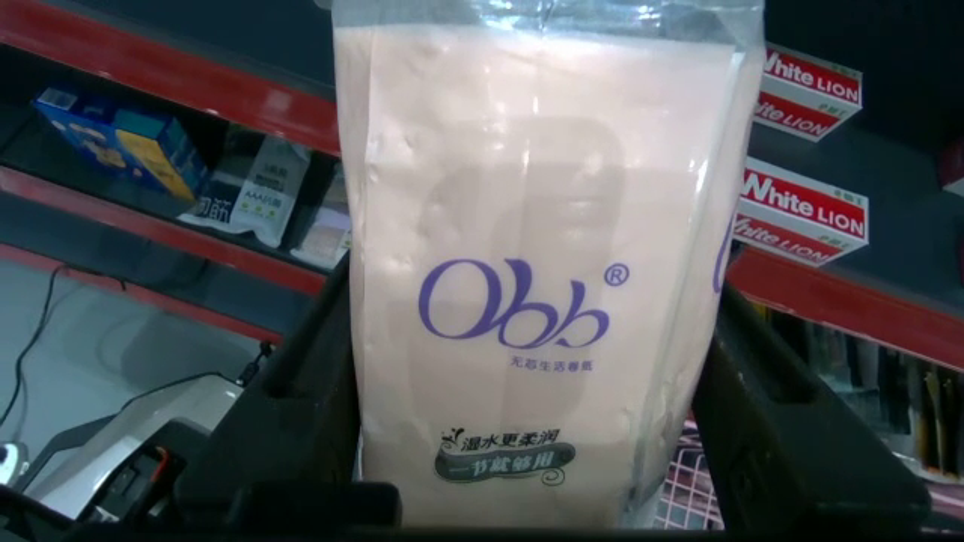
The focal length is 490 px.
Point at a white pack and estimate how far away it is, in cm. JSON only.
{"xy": [544, 118], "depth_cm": 6.8}
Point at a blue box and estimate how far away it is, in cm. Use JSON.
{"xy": [131, 140], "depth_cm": 63.2}
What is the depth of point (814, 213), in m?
0.31
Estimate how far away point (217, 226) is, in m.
0.71
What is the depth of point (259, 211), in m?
0.72
